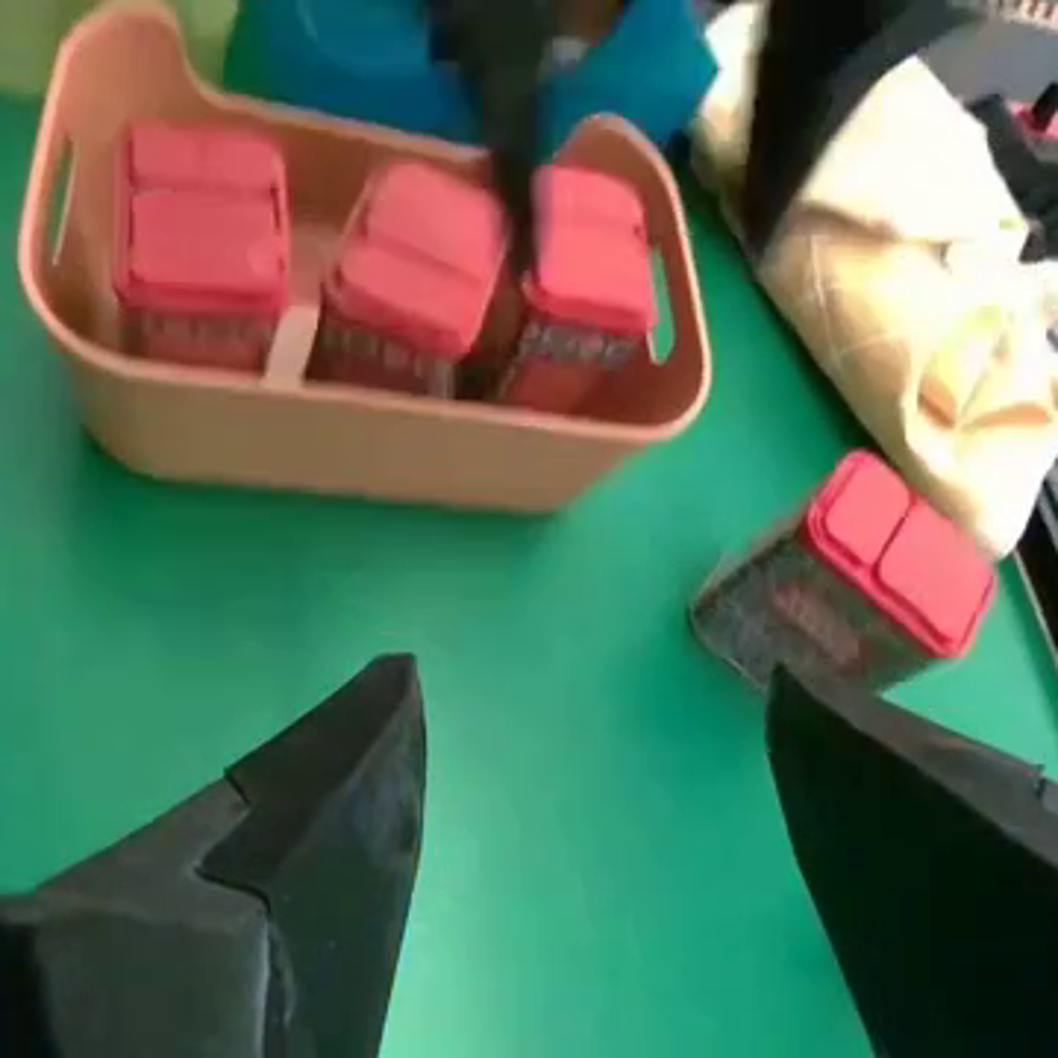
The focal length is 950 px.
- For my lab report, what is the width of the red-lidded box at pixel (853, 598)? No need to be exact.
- Approximately 89 millimeters.
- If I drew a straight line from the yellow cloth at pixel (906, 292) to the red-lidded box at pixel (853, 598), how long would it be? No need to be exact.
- Just about 186 millimeters.
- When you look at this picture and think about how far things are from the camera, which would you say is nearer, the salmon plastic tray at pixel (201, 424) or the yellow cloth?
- Should be the salmon plastic tray.
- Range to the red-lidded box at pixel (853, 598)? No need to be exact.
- That's 300 millimeters.
